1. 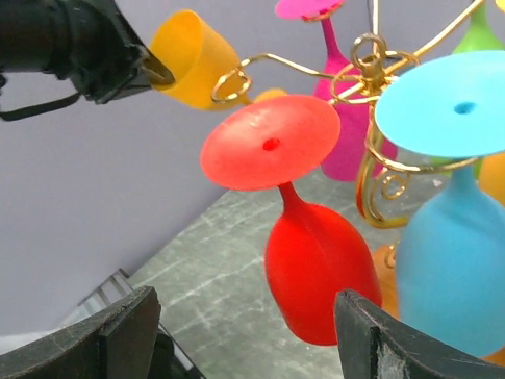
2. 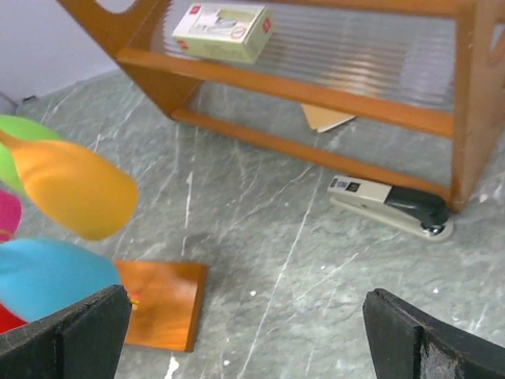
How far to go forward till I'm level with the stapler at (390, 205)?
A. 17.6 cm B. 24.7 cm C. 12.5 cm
B.

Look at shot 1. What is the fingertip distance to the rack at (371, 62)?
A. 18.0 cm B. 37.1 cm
A.

